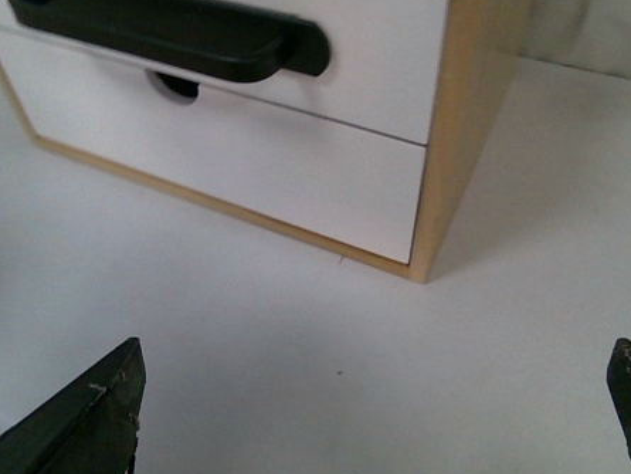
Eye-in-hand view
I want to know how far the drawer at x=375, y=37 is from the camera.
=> About 25 cm from the camera.
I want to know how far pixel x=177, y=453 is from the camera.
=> About 31 cm from the camera.
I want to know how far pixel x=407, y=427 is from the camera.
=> About 31 cm from the camera.
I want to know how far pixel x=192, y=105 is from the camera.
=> About 34 cm from the camera.
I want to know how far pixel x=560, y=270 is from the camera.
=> About 38 cm from the camera.
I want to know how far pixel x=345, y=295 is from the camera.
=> About 37 cm from the camera.
